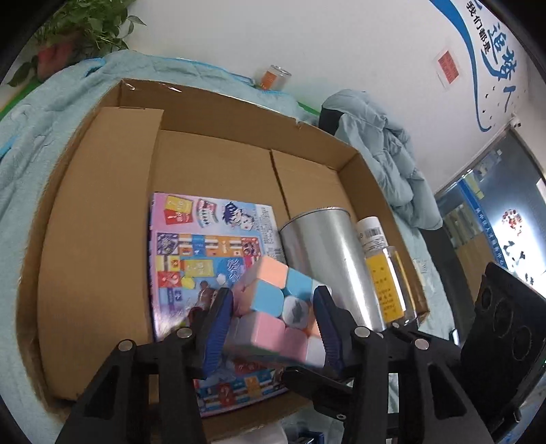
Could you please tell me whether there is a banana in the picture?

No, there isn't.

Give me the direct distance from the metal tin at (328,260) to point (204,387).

Best guess: 0.167 m.

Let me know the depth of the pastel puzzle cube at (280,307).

Estimated at 0.104 m.

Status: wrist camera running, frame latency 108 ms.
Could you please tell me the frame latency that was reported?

The reported frame latency is 108 ms.

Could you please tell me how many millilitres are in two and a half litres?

There are 2,500 millilitres in two and a half litres.

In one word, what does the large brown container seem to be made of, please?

Cardboard

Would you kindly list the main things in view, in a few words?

Box, pastel cube, colourful package, silver cylinder, yellow-labelled container, plant, black gripper.

